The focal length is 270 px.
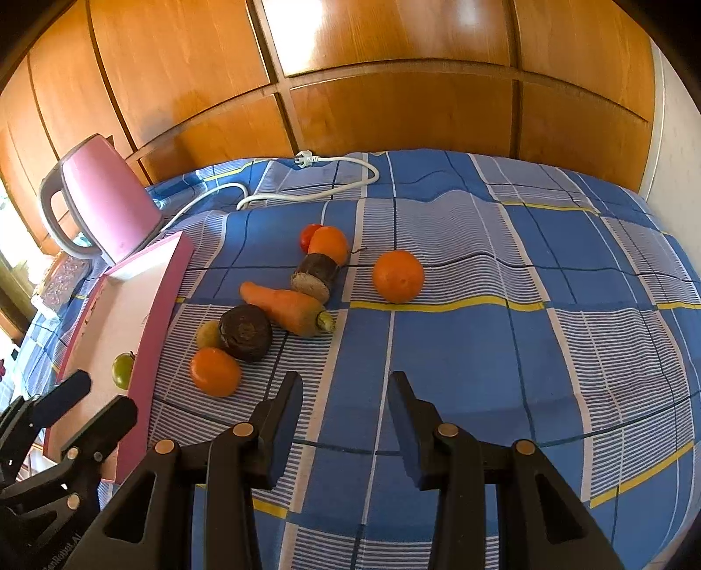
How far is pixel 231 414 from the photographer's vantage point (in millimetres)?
162

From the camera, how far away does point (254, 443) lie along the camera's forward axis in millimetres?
70

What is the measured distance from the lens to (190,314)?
0.768ft

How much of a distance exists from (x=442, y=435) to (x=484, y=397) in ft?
0.296

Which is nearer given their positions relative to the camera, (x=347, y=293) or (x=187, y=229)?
(x=347, y=293)

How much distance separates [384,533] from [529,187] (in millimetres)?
397

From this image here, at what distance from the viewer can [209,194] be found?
0.408m

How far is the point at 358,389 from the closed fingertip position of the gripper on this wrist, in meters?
0.037

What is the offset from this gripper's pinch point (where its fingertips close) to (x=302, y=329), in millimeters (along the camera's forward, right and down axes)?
(54, -30, -20)

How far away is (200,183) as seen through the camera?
0.443m

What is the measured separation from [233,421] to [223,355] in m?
0.046

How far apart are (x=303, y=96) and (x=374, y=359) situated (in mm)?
411

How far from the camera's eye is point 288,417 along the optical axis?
0.291ft

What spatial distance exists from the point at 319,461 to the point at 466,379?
101 mm

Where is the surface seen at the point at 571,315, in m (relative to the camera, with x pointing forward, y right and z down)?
(0.158, 0.181, 0.008)

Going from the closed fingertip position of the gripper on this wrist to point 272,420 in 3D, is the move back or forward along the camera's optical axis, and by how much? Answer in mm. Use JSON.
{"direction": "back", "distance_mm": 48}

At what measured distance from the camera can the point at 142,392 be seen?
0.163 m

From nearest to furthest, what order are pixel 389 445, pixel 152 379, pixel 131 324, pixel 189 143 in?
1. pixel 389 445
2. pixel 152 379
3. pixel 131 324
4. pixel 189 143

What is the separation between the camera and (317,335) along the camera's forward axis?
19.5cm

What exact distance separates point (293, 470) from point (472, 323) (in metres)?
0.150

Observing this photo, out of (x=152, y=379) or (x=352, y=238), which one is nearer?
(x=152, y=379)

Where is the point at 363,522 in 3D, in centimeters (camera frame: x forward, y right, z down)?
(10.5, 1.0, 11.2)

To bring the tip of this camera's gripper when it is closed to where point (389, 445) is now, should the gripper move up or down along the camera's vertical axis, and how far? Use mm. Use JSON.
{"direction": "down", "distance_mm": 41}

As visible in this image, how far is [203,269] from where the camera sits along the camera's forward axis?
27.6 centimetres

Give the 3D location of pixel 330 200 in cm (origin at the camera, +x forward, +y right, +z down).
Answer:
(29.6, -1.7, -12.2)

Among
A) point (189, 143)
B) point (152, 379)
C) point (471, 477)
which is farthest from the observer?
point (189, 143)

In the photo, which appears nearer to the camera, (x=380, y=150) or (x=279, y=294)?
(x=279, y=294)
